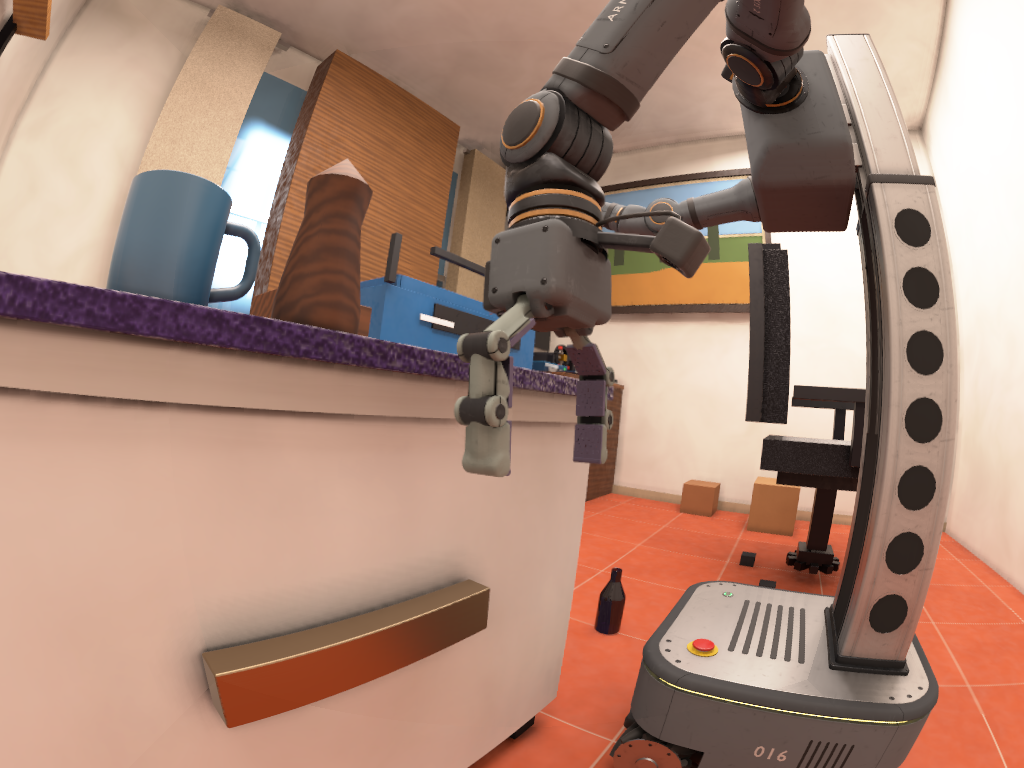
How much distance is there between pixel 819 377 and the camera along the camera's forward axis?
2.202 m

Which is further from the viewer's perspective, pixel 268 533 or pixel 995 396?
pixel 995 396

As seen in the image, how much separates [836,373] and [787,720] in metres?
2.466

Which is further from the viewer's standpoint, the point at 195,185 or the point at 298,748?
the point at 298,748

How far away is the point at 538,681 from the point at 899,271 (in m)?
0.795

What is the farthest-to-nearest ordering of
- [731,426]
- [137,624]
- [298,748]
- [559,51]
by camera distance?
[731,426], [559,51], [298,748], [137,624]

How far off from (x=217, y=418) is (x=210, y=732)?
0.245 meters

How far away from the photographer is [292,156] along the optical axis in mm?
1905

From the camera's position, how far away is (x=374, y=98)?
7.060 feet

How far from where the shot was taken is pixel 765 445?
121.5 centimetres

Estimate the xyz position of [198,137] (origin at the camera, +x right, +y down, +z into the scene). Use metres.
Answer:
(-1.531, -1.204, 1.507)

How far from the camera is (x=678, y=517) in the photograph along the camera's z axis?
2.296 metres

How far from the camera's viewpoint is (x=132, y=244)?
7.64 inches

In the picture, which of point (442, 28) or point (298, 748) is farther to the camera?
point (442, 28)

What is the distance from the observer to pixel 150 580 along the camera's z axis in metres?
0.186

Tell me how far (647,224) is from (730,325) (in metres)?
1.979

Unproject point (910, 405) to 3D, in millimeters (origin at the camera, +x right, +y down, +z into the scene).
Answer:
(506, 27, 391)

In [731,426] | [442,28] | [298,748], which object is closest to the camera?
[298,748]

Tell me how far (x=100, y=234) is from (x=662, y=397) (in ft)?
11.130

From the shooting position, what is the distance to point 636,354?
116.15 inches

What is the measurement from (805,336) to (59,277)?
401.8 centimetres

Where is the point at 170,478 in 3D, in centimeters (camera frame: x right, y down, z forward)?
(-20.7, 5.7, 20.4)

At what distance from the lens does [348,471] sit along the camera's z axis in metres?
0.315
